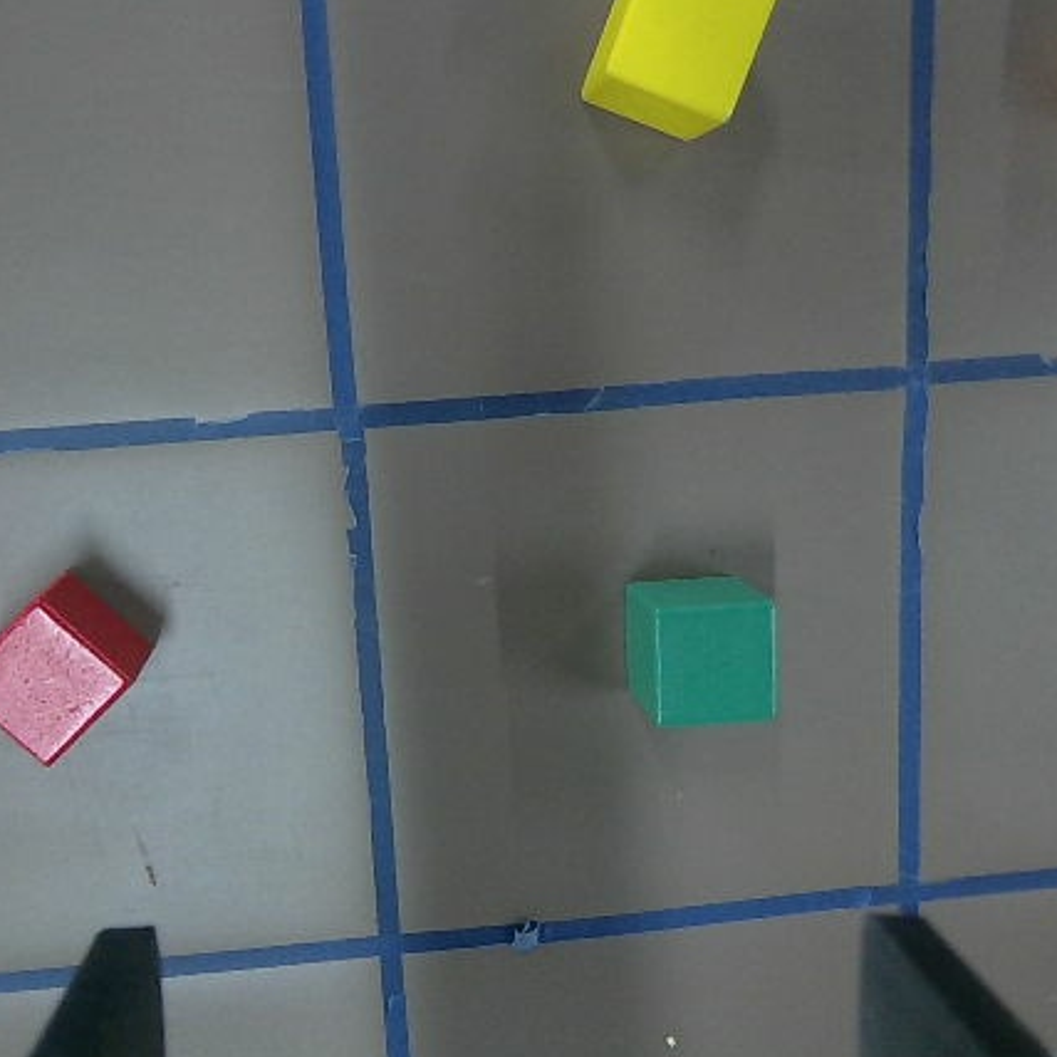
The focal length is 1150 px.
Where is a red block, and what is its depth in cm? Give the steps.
Pixel: (68, 654)
Edge pixels: (1, 724), (113, 612)
Span in pixels = √((113 − 1)² + (724 − 612)²) = 158 px
Physical span ≈ 6.2 cm
Depth = focal length × physical span ÷ span in pixels = 1150 × 6.2 ÷ 158 = 45.1 cm
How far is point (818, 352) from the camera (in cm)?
48.4
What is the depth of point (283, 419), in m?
0.475
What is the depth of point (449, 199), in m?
0.464
